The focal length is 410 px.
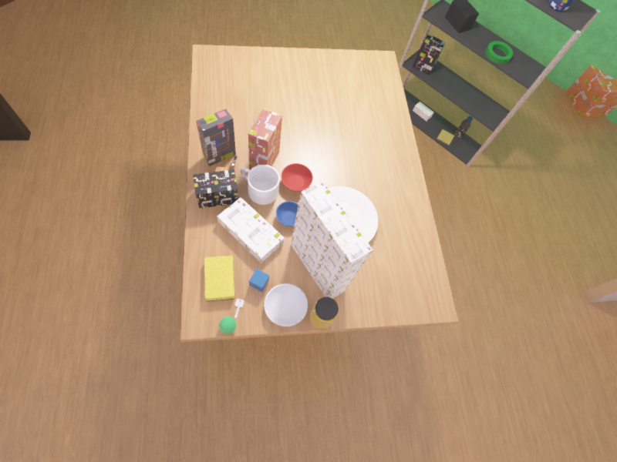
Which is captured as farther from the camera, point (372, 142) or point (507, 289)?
point (507, 289)

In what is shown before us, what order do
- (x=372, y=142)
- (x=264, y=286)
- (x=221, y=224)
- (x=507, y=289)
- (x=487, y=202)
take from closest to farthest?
(x=264, y=286)
(x=221, y=224)
(x=372, y=142)
(x=507, y=289)
(x=487, y=202)

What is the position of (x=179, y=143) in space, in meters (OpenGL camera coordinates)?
(-0.673, 0.456, -2.136)

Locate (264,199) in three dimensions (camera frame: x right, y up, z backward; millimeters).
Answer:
(-127, 92, -1179)

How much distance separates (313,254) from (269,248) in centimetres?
14.6

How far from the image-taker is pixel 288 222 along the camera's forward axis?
1.189 meters

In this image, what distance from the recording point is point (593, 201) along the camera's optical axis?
2.287 m

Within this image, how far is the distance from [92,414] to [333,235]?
133.2cm

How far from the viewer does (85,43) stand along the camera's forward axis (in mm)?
2346

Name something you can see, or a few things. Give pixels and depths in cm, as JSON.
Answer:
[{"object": "mug", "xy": [262, 182], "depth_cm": 123.7}, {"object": "box", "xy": [216, 189], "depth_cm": 112.1}]

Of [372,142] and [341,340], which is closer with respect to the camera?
[372,142]

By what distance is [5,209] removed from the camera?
1879 millimetres

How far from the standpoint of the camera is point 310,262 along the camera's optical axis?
3.549 feet

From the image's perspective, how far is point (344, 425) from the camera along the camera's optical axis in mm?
1662

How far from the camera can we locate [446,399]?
5.743ft

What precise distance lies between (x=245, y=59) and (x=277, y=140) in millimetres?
438

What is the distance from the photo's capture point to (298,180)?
1.253 meters

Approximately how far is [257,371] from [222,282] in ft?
2.577
